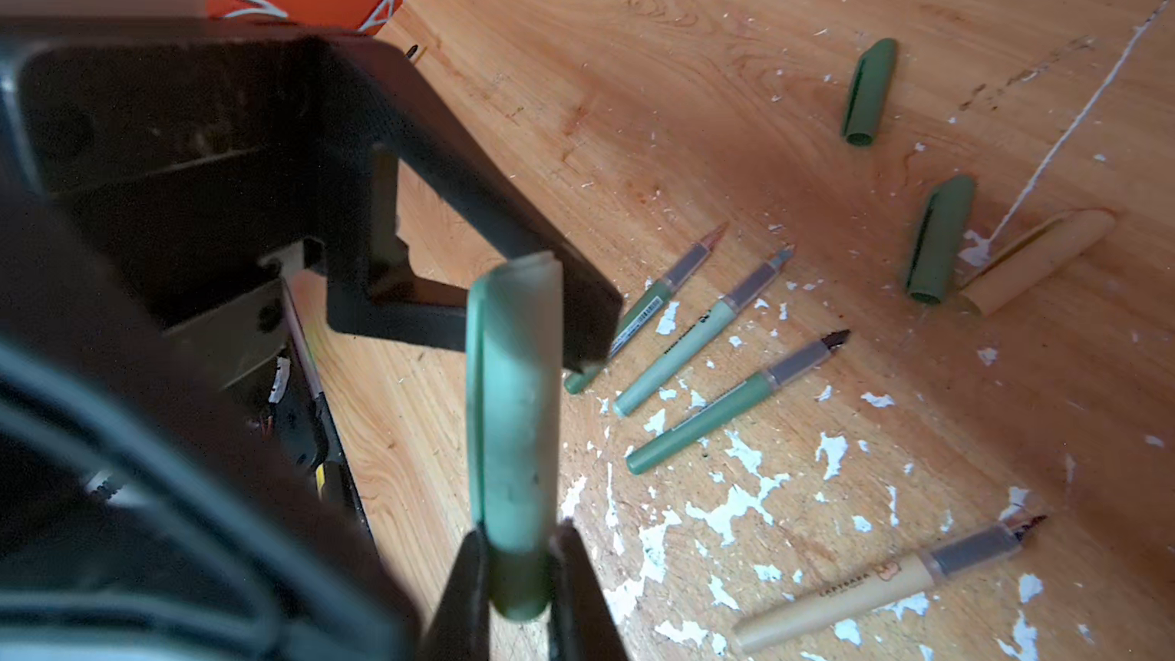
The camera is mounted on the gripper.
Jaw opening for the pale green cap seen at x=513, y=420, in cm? 1.5 cm.
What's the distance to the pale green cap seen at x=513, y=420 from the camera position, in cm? 8.3 cm.
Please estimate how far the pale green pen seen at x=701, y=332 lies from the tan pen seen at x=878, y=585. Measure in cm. 12.0 cm.
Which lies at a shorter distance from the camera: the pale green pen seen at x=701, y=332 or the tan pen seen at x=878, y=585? The tan pen.
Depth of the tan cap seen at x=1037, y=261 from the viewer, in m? 0.214 m.
